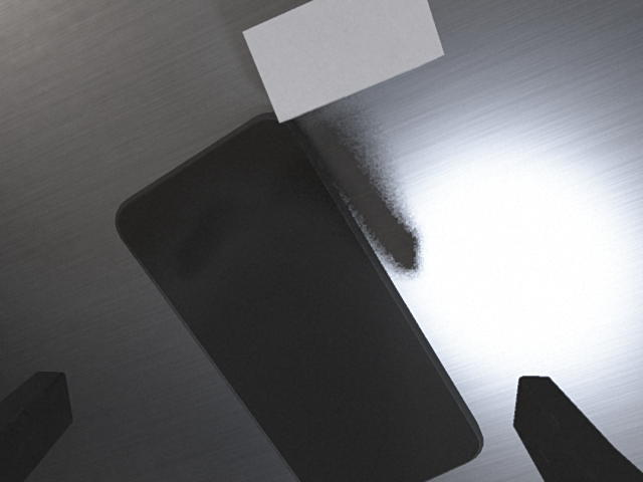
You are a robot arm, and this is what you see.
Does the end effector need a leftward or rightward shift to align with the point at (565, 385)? right
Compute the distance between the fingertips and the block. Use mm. ~85 mm
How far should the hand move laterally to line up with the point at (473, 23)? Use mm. right 51 mm
